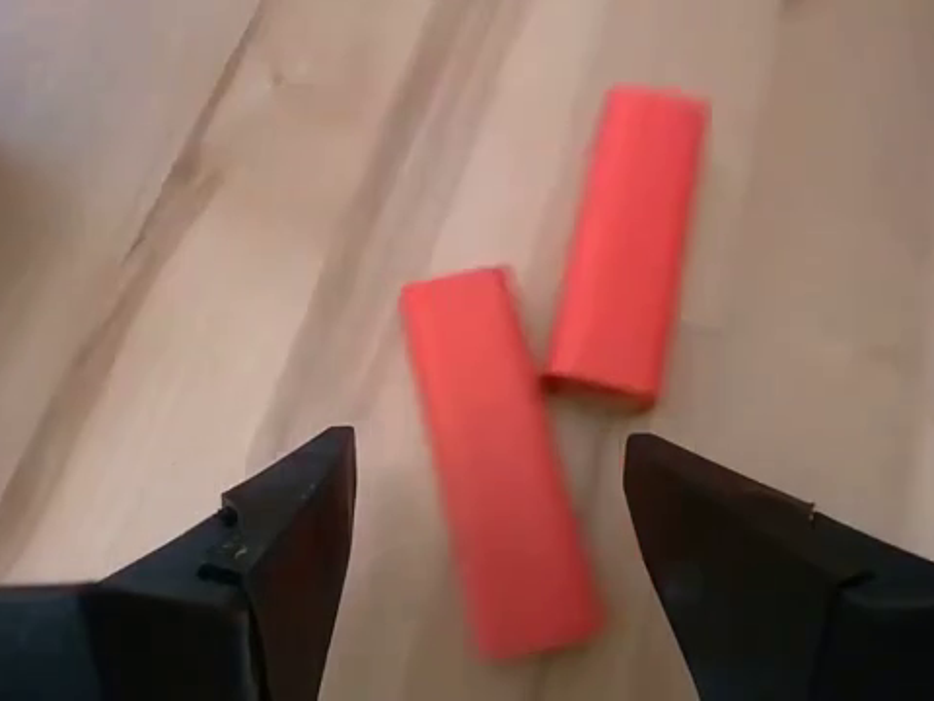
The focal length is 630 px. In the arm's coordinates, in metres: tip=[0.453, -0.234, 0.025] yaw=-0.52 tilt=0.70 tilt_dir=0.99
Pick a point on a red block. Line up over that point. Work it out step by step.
Red block: at (534, 602)
Spot straight below the gripper: (485, 480)
Error right in the image ~ 0.009 m
Error up in the image ~ -0.022 m
Image right, in the arm's axes = (cos(yaw), sin(yaw)) = (cos(-0.52), sin(-0.52)) = (0.868, -0.497)
Image up, in the arm's axes = (-sin(yaw), cos(yaw)) = (0.497, 0.868)
Move = error right * image right + error up * image up = 0.009 * (0.868, -0.497) + (-0.022) * (0.497, 0.868) = (-0.003, -0.024) m
Target = tip + move = (0.453, -0.234) + (-0.003, -0.024) = (0.450, -0.258) m
Distance to move = sqrt((-0.003)**2 + (-0.024)**2) = 0.024 m
Lined up before the move (within 0.02 m)? 0.024 >= 0.02, so no
